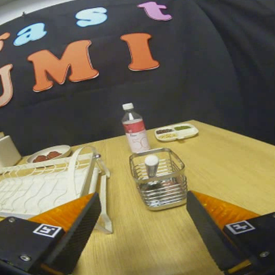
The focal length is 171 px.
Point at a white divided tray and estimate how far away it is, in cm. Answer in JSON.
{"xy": [176, 132], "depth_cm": 57.6}
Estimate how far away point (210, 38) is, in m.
0.718
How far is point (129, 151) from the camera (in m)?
0.560
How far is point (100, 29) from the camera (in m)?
0.665
